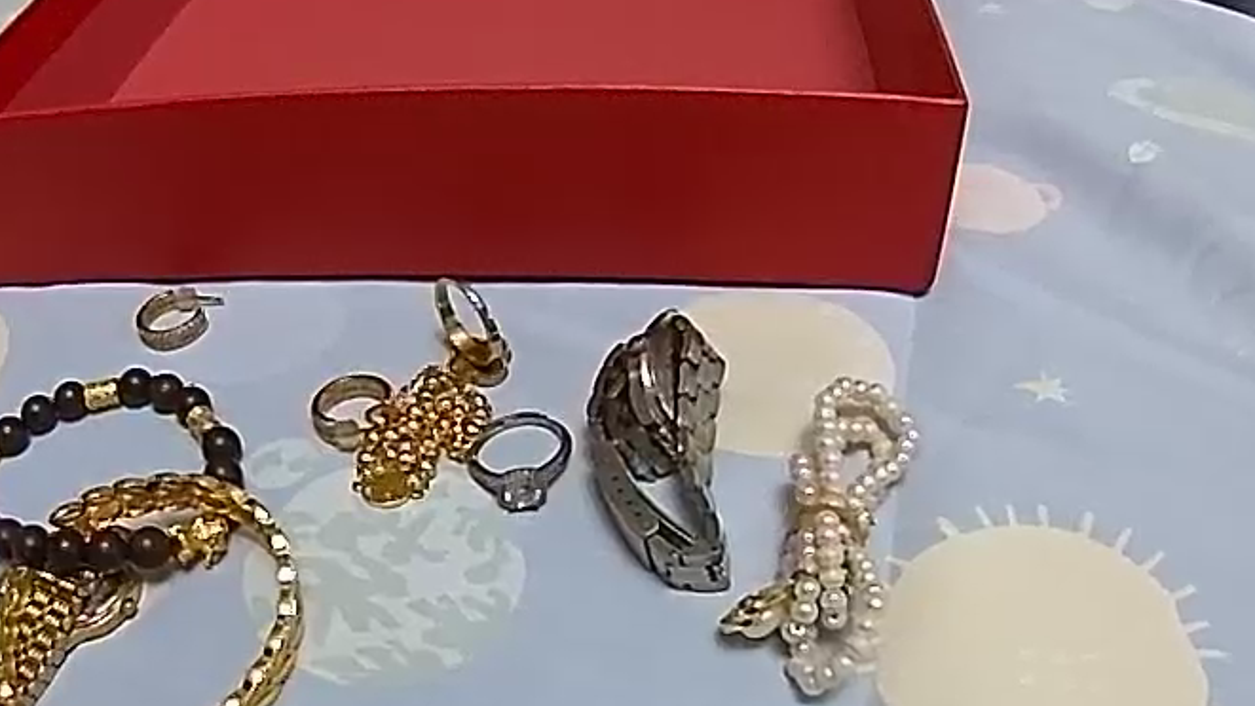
- How should the empty red box at pixel (x=449, y=167) be displaced, using the camera's left/right, up/down and forward/back directions, so that it sits where the silver watch at pixel (x=657, y=452) is? I need it in cm. No need to be exact. Count right and up and forward as positive.
= (4, -6, -2)
- Looking at the gripper camera image, is the silver watch wider than 1 cm? Reply YES or NO.
= YES
